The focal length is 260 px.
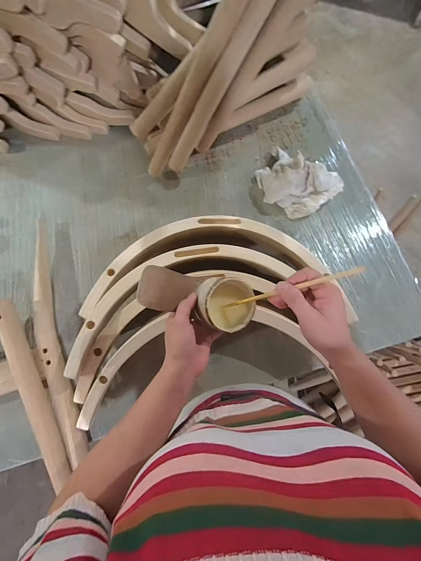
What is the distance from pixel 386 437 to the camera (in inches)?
12.64

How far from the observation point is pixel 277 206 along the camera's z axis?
0.64 m

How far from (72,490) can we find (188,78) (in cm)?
65.2

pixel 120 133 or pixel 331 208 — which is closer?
pixel 331 208

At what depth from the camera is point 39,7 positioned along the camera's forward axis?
0.45 m

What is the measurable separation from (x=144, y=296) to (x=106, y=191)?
1.333 ft

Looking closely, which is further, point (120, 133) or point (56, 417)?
point (120, 133)

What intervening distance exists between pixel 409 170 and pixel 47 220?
208.3 centimetres

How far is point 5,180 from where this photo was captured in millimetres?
672

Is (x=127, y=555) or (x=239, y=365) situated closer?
(x=127, y=555)

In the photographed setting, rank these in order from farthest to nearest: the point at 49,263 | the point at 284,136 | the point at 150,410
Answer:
the point at 284,136, the point at 49,263, the point at 150,410

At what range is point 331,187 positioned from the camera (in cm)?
61.6

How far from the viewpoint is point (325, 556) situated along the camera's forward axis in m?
0.18

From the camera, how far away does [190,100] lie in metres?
0.51

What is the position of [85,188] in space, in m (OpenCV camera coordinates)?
(-0.314, -0.231, 0.660)

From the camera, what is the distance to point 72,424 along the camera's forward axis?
49.0 cm

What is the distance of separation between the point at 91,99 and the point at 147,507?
0.82 meters

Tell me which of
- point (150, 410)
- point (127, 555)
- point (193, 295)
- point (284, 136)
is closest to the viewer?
point (127, 555)

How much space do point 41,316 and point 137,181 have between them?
38.7 centimetres

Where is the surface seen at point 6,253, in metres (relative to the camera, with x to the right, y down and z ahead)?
(-0.479, -0.062, 0.619)

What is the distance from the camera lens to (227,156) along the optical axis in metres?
0.69

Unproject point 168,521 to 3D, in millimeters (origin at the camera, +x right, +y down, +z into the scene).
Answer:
(-32, 181, 197)

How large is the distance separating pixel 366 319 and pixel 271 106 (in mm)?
570
